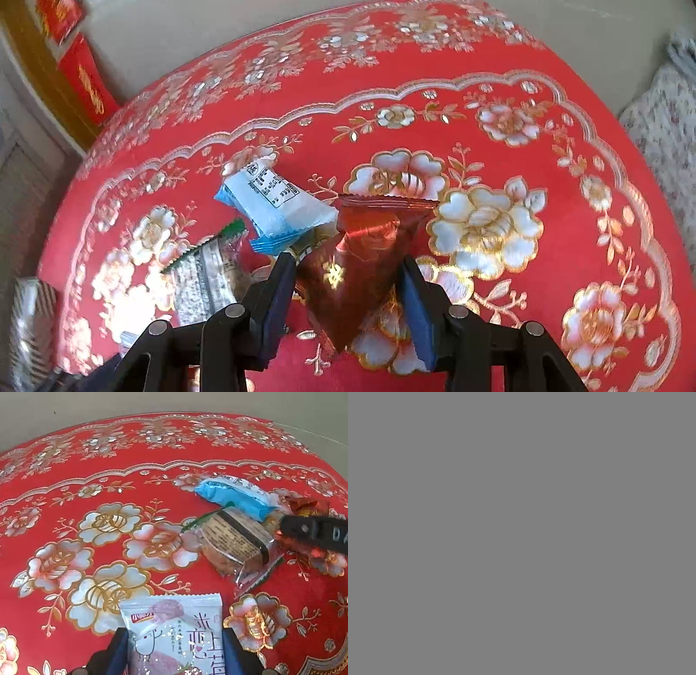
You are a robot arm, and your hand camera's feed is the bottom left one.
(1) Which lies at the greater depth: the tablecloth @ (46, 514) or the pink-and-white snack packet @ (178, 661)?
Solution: tablecloth
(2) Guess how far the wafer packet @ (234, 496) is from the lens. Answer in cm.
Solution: 18.8
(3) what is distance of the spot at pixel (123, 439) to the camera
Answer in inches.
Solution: 13.5
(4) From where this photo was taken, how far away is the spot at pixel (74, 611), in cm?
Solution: 12.7
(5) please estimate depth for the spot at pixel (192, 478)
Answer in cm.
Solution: 24.5
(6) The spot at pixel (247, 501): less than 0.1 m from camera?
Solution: No.
